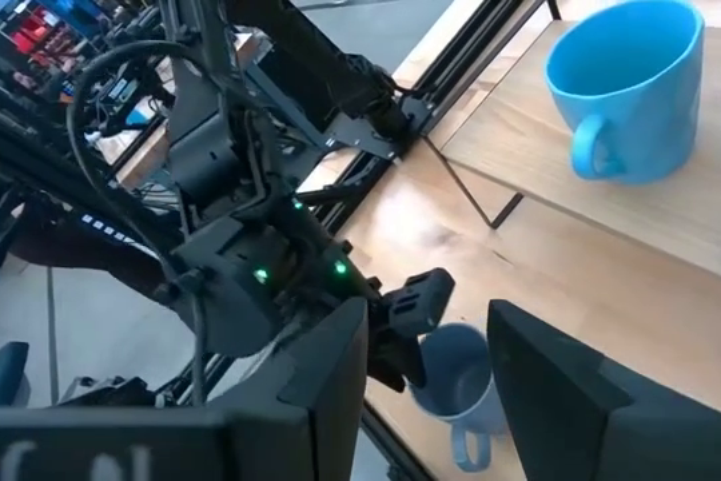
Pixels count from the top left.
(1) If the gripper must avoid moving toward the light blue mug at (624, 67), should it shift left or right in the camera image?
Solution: left
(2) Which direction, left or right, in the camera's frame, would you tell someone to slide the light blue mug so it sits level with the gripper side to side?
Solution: left
